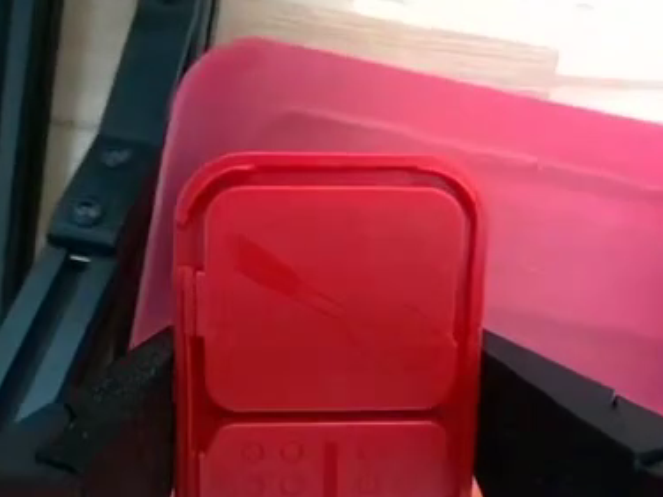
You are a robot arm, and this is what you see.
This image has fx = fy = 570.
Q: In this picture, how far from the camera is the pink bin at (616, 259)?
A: 20.4 centimetres
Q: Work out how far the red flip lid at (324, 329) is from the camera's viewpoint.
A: 8.0 centimetres
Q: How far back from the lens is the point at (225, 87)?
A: 13.3 centimetres
